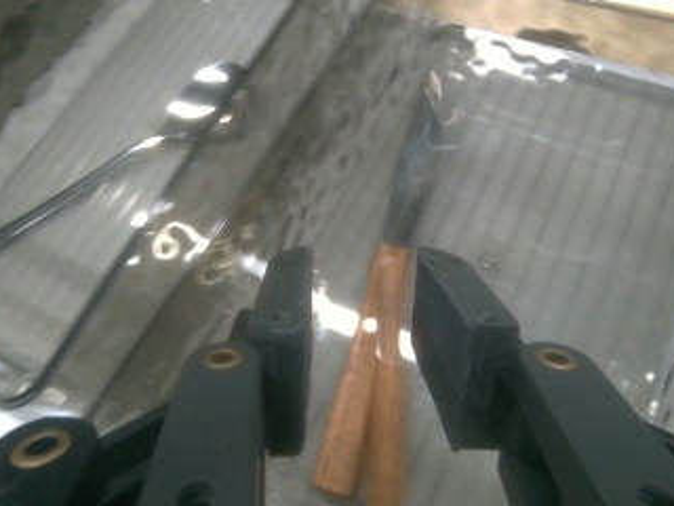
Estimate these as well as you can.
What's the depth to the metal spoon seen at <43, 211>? It's roughly 233 mm from the lens.
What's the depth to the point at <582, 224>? It's roughly 205 mm from the lens.
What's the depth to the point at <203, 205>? It's roughly 142 mm from the lens.
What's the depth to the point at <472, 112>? It's roughly 234 mm from the lens.
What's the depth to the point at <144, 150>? It's roughly 244 mm from the lens.
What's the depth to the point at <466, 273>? It's roughly 88 mm from the lens.
